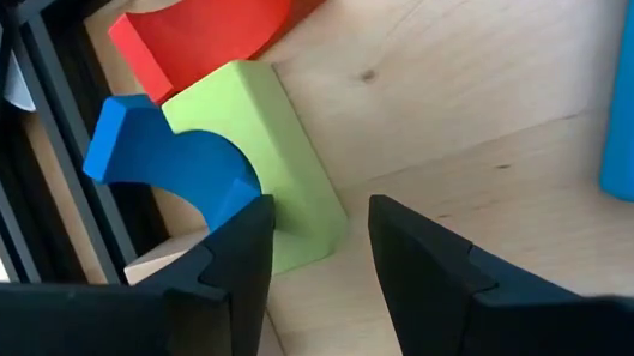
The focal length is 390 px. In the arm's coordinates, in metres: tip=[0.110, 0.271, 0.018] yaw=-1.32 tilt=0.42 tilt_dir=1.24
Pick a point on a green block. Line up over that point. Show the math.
Green block: pixel (270, 156)
Going straight down, the gripper lands at: (309, 215)
Gap right in the image ≈ -0.010 m
Gap up in the image ≈ 0.017 m
Image right, in the arm's axes = (cos(yaw), sin(yaw)) = (cos(-1.32), sin(-1.32)) = (0.248, -0.969)
Image up, in the arm's axes = (-sin(yaw), cos(yaw)) = (0.969, 0.248)
Move = gap right * image right + gap up * image up = -0.010 * (0.248, -0.969) + 0.017 * (0.969, 0.248) = (0.014, 0.014) m
Target = tip + move = (0.110, 0.271) + (0.014, 0.014) = (0.124, 0.285) m
Distance to move = sqrt(0.014^2 + 0.014^2) = 0.01980 m
Lined up before moving (within 0.02 m)? 0.01980 < 0.02, so yes
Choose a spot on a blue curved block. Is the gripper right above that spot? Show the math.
Blue curved block: pixel (168, 156)
Going straight down, the gripper lands at: (309, 215)
Gap right in the image ≈ -0.048 m
Gap up in the image ≈ 0.014 m
Image right, in the arm's axes = (cos(yaw), sin(yaw)) = (cos(-1.32), sin(-1.32)) = (0.248, -0.969)
Image up, in the arm's axes = (-sin(yaw), cos(yaw)) = (0.969, 0.248)
Move = gap right * image right + gap up * image up = -0.048 * (0.248, -0.969) + 0.014 * (0.969, 0.248) = (0.002, 0.050) m
Target = tip + move = (0.110, 0.271) + (0.002, 0.050) = (0.112, 0.321) m
Distance to move = sqrt(0.002^2 + 0.050^2) = 0.050 m
Lined up (within 0.02 m)? 0.050 >= 0.02, so no
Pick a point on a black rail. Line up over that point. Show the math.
Black rail: pixel (52, 108)
Going straight down, the gripper lands at: (309, 215)
Gap right in the image ≈ -0.102 m
Gap up in the image ≈ 0.029 m
Image right, in the arm's axes = (cos(yaw), sin(yaw)) = (cos(-1.32), sin(-1.32)) = (0.248, -0.969)
Image up, in the arm's axes = (-sin(yaw), cos(yaw)) = (0.969, 0.248)
Move = gap right * image right + gap up * image up = -0.102 * (0.248, -0.969) + 0.029 * (0.969, 0.248) = (0.003, 0.106) m
Target = tip + move = (0.110, 0.271) + (0.003, 0.106) = (0.113, 0.377) m
Distance to move = sqrt(0.003^2 + 0.106^2) = 0.106 m
Lined up before moving (within 0.02 m)? 0.106 >= 0.02, so no
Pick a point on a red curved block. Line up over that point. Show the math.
Red curved block: pixel (210, 11)
Going straight down, the gripper lands at: (309, 215)
Gap right in the image ≈ -0.037 m
Gap up in the image ≈ 0.061 m
Image right, in the arm's axes = (cos(yaw), sin(yaw)) = (cos(-1.32), sin(-1.32)) = (0.248, -0.969)
Image up, in the arm's axes = (-sin(yaw), cos(yaw)) = (0.969, 0.248)
Move = gap right * image right + gap up * image up = -0.037 * (0.248, -0.969) + 0.061 * (0.969, 0.248) = (0.050, 0.051) m
Target = tip + move = (0.110, 0.271) + (0.050, 0.051) = (0.160, 0.322) m
Distance to move = sqrt(0.050^2 + 0.051^2) = 0.071 m
Lined up before moving (within 0.02 m)? 0.071 >= 0.02, so no
